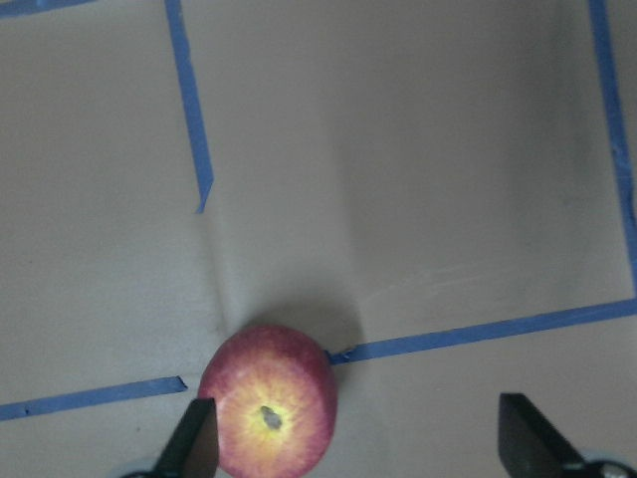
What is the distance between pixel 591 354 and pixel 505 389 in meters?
0.055

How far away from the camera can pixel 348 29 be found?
0.266 metres

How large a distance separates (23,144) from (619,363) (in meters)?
0.378

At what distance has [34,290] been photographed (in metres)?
0.279

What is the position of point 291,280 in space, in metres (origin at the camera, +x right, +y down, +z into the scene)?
(-0.018, 0.025, 0.275)

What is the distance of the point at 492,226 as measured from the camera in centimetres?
27.1

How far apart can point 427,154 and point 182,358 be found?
0.621ft

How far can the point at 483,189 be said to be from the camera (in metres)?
0.270

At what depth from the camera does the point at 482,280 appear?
273 millimetres

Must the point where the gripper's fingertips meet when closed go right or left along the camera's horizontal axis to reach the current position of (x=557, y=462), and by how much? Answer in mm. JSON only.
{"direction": "right", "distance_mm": 45}

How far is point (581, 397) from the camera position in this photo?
276mm

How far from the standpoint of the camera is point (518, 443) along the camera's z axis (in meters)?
0.130

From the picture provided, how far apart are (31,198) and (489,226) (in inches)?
10.70

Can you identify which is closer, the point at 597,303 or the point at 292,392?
the point at 292,392

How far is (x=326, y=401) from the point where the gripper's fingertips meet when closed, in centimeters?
7.3

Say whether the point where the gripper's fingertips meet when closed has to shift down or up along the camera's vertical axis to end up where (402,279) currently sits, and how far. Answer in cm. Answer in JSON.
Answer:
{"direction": "up", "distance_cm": 3.4}

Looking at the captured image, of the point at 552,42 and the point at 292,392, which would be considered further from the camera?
the point at 552,42

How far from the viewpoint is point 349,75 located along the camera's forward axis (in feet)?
0.876

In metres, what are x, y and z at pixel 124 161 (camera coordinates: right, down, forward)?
(-0.115, -0.046, 0.273)

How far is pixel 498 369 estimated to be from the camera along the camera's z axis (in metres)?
0.276

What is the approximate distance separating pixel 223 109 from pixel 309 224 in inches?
3.29

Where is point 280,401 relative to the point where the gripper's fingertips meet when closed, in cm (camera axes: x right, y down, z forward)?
(-3.1, 2.1, 6.4)

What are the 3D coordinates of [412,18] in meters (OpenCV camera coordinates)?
(0.053, -0.126, 0.265)

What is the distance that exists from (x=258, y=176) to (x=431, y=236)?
0.108 m
